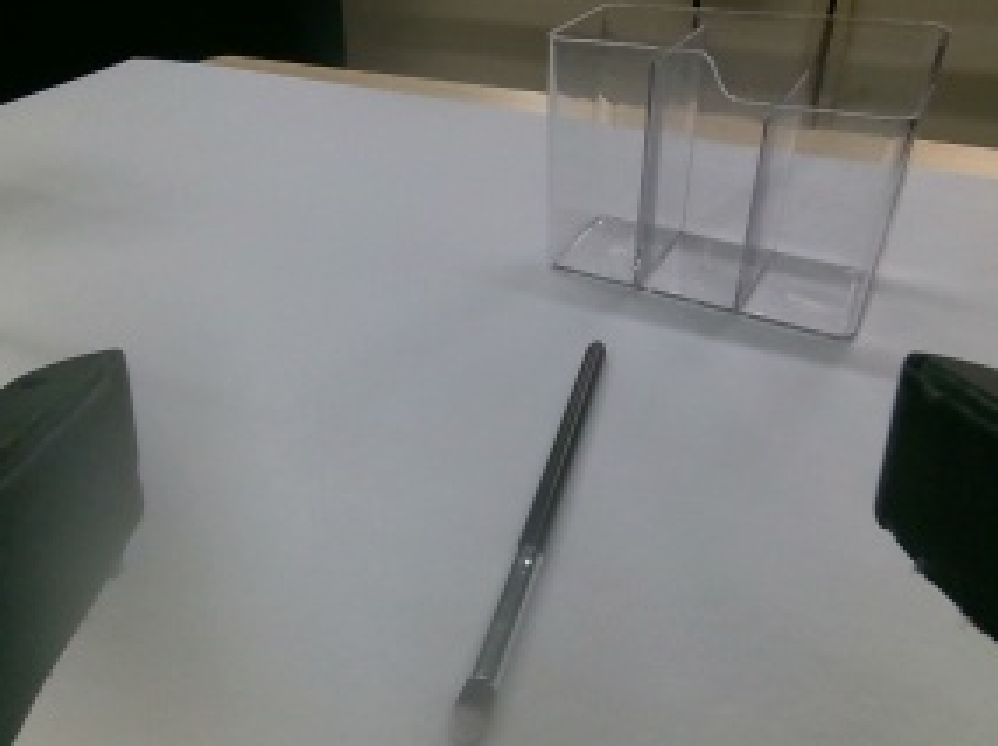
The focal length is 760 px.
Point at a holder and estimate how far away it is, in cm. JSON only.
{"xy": [733, 113], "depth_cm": 26.2}
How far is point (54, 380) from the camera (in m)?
0.08
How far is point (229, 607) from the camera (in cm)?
20.5
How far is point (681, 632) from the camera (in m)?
0.19
